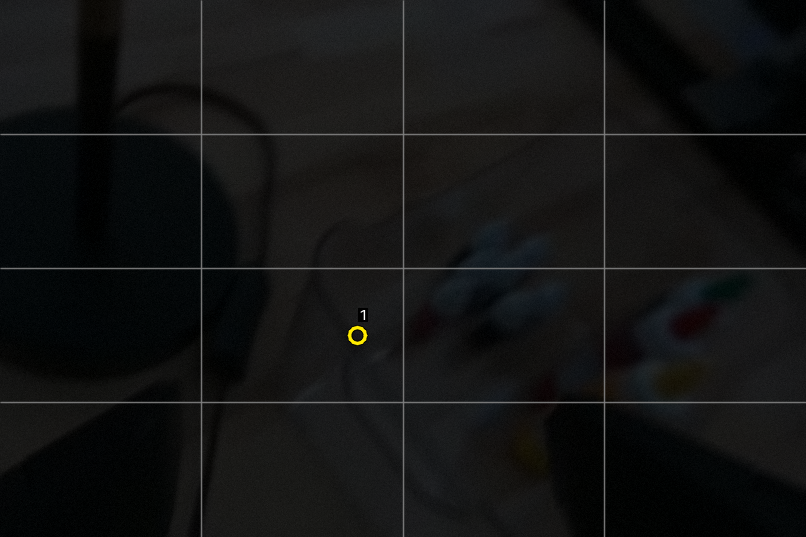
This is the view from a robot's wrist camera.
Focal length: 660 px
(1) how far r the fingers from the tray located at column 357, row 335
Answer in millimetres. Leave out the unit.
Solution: 270
